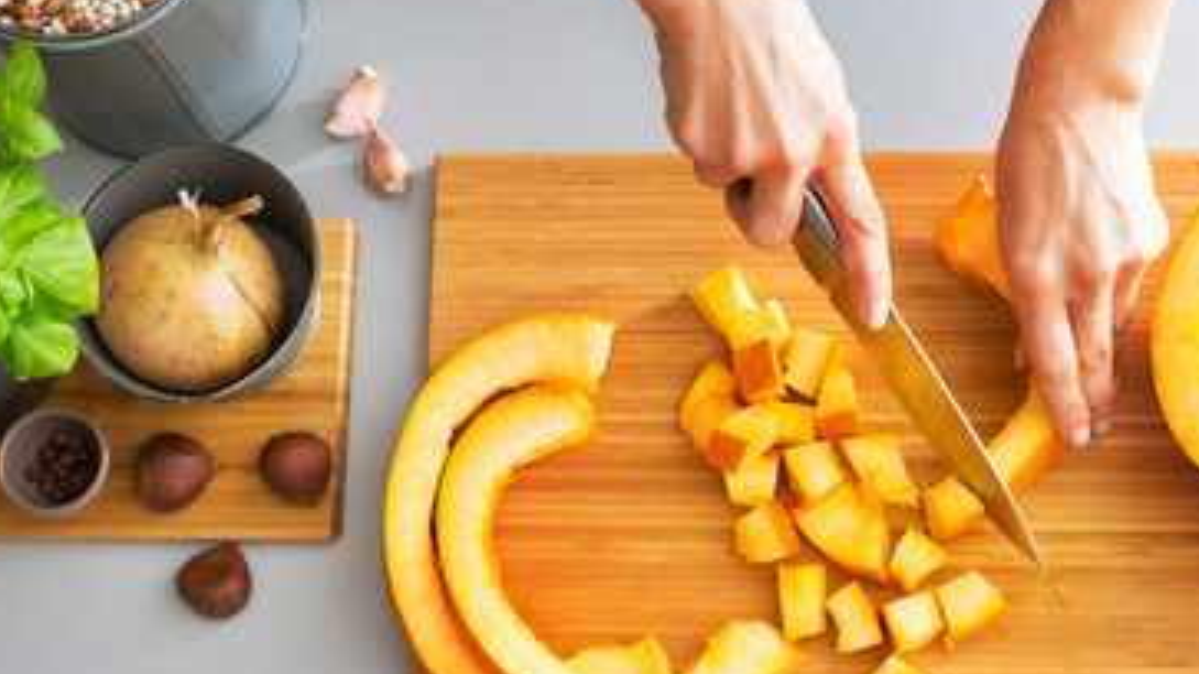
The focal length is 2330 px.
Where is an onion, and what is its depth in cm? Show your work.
Pixel: (189, 295)
Edges: (180, 391), (196, 199)
Size in pixels = sqrt((196 - 180)^2 + (391 - 199)^2) = 193 px
Physical size: about 7.4 cm
Depth = focal length * physical size / size in pixels = 2330 * 7.4 / 193 = 89.3 cm
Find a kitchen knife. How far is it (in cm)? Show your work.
Pixel: (913, 381)
Edges: (804, 193), (1042, 566)
Size in pixels = sqrt((1042 - 804)^2 + (566 - 193)^2) = 442 px
Physical size: about 17.4 cm
Depth = focal length * physical size / size in pixels = 2330 * 17.4 / 442 = 91.7 cm
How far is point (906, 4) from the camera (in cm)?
101.6
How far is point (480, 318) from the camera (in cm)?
97.5
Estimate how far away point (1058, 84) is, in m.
0.903
